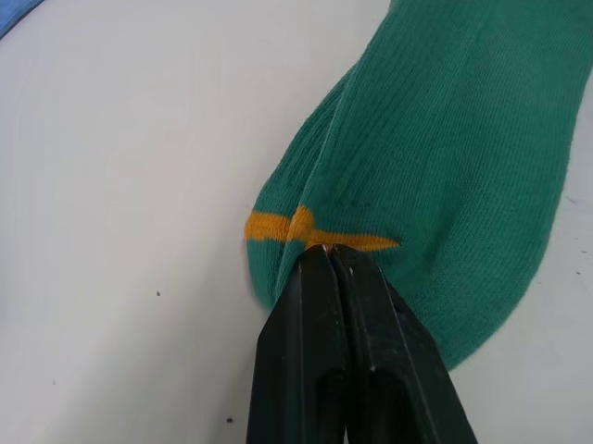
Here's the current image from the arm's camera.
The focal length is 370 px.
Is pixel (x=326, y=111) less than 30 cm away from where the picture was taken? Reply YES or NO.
YES

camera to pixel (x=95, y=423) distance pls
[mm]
89 mm.

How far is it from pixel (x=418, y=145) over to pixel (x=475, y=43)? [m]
About 0.050 m, straight-line.

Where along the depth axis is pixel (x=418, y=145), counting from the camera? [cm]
Roughly 10.8 cm.

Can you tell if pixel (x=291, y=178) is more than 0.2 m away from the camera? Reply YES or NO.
NO

